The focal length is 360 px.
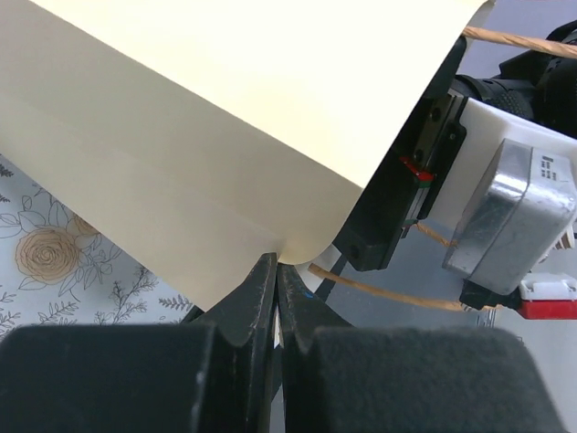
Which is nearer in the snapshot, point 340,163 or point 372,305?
point 340,163

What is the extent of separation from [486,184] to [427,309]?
56.3cm

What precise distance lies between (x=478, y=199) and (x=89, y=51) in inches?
5.68

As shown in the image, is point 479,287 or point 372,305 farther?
point 372,305

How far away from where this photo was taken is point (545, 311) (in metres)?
0.135

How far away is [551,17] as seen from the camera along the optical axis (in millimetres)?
590

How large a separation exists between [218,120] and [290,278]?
5.7cm

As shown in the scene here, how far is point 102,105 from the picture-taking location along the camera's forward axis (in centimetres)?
13.5

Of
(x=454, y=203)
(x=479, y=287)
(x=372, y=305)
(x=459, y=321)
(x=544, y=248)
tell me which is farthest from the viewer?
(x=459, y=321)

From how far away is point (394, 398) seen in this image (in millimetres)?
30

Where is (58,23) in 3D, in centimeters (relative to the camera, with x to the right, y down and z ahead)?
(-8.2, -6.9, 12.5)

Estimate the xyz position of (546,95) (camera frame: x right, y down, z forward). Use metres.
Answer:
(0.132, -0.062, 0.185)

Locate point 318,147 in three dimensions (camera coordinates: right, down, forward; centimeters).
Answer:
(0.9, -2.2, 11.5)

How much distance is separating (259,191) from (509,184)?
80 millimetres

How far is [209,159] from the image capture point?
0.421 feet

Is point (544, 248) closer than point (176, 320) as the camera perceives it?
Yes

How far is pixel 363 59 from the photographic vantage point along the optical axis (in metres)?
0.130

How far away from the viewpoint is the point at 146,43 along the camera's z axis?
0.122m

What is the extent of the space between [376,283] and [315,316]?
1.546ft

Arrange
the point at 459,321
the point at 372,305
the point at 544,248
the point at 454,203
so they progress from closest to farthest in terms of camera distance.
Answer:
the point at 544,248
the point at 454,203
the point at 372,305
the point at 459,321

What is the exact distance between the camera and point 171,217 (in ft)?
0.505

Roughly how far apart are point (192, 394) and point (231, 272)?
0.422 ft

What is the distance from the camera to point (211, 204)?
14.0 centimetres
